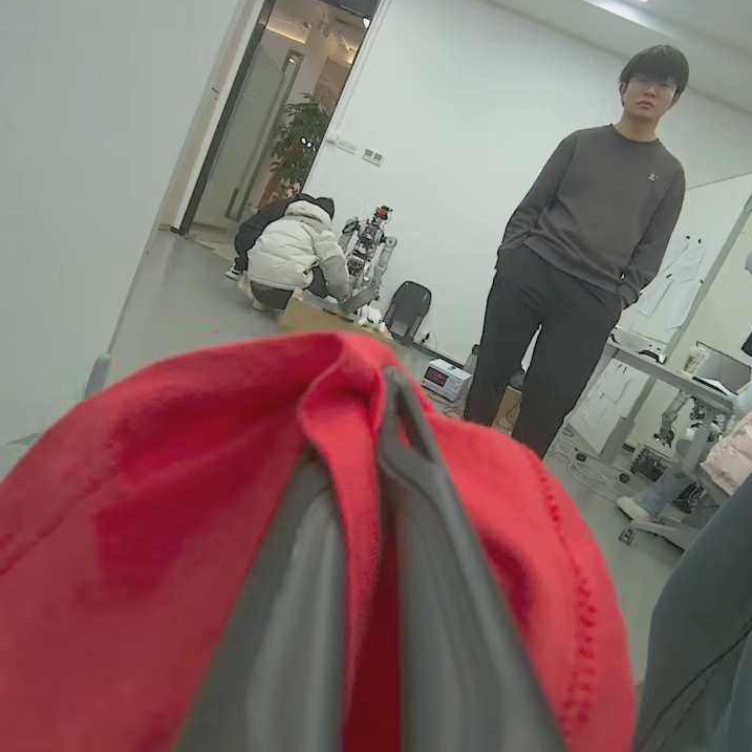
Operator: is the grey sweater at (589, 238) over 0.3m wide
1. Yes 2. No
Robot: 1
Operator: From this vantage point, how far off is the white puffy jacket at (296, 254)?
1. 1.6m 2. 12.3m 3. 3.1m 4. 6.2m
Robot: 3
Operator: What's the depth of the grey sweater at (589, 238) in this frame?
1. 3.3m 2. 6.0m 3. 1.9m 4. 1.0m
Robot: 3
